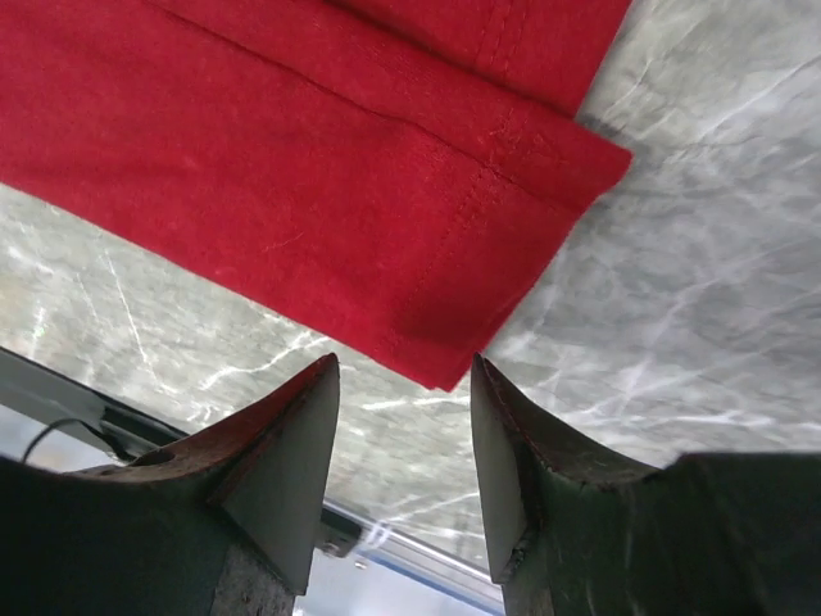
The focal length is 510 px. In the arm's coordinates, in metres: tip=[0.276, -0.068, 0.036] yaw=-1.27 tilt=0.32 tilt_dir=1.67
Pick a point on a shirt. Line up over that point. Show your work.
Shirt: at (321, 166)
Going straight down, the gripper lands at: (423, 319)
Gap right in the image ≈ -0.030 m
Gap up in the image ≈ 0.049 m
Image right, in the arm's axes = (cos(yaw), sin(yaw)) = (cos(-1.27), sin(-1.27)) = (0.296, -0.955)
Image up, in the arm's axes = (-sin(yaw), cos(yaw)) = (0.955, 0.296)
Move = gap right · image right + gap up · image up = -0.030 · (0.296, -0.955) + 0.049 · (0.955, 0.296) = (0.038, 0.043) m
New position = tip + move = (0.276, -0.068) + (0.038, 0.043) = (0.314, -0.025) m
Distance to move = √(0.038² + 0.043²) = 0.057 m
Already lined up (within 0.02 m)? 0.057 ≥ 0.02, so no
